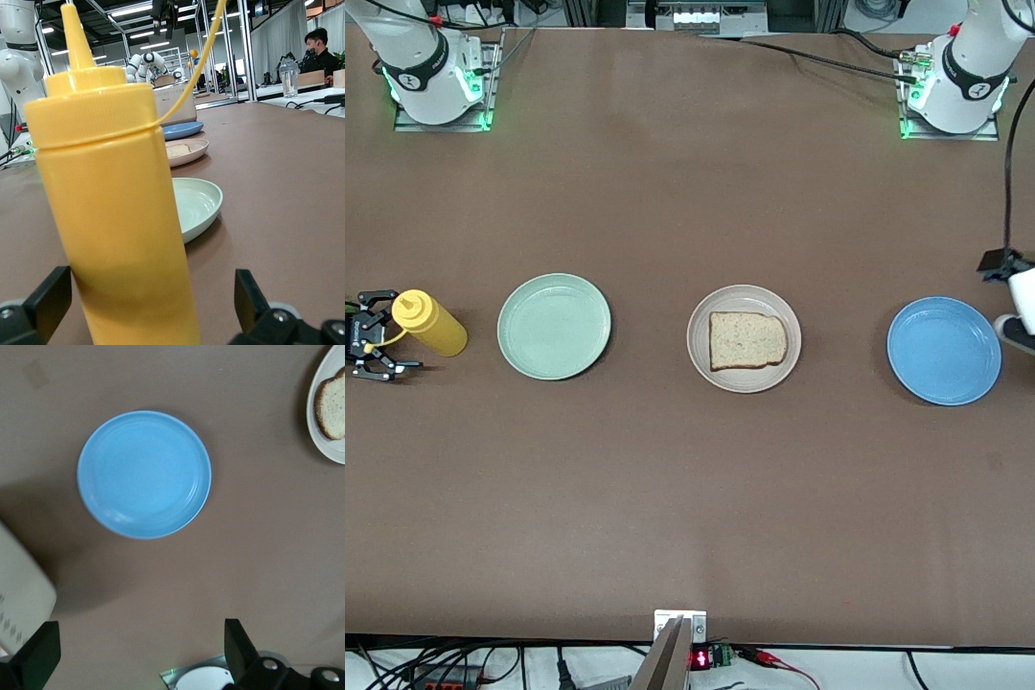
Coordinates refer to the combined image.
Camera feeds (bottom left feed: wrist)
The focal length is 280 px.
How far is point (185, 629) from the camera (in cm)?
59.8
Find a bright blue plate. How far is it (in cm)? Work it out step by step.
Position in the image: (144, 474)
Endpoints: (98, 428), (190, 521)
Size in pixels = sqrt((190 - 98)^2 + (521 - 428)^2) = 131 px
True size ≈ 20.1 cm
Distance from the camera = focal length * true size / size in pixels = 280 * 20.1 / 131 = 43.0 cm
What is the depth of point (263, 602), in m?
0.576
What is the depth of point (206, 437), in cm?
42.2
